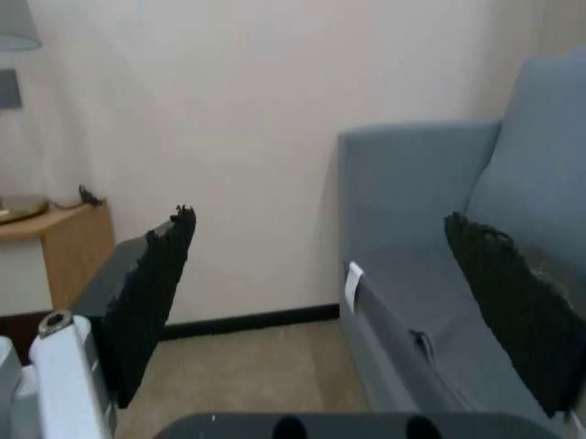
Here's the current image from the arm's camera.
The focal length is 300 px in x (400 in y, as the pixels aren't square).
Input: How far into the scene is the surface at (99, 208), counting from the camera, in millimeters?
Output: Somewhere near 979 mm.
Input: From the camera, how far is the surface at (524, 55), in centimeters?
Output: Around 112.2 cm.
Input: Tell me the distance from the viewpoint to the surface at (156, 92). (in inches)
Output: Roughly 39.8 in from the viewpoint.
